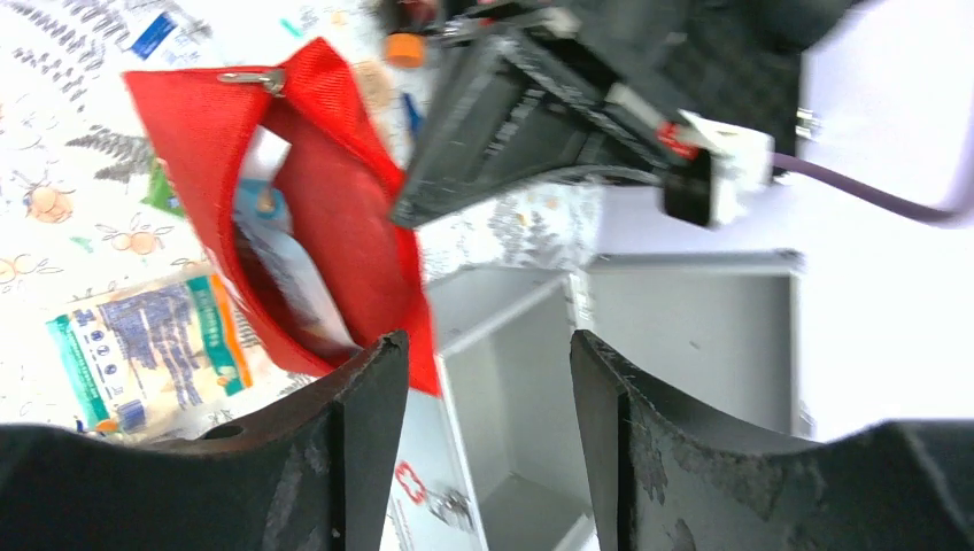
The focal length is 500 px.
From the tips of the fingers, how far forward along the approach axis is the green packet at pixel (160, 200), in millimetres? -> ~141 mm
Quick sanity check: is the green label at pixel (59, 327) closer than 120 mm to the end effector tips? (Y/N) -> N
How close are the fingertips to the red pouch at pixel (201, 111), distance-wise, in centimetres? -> ~15.8 cm
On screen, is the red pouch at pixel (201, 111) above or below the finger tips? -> Above
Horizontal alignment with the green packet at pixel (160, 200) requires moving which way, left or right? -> Left
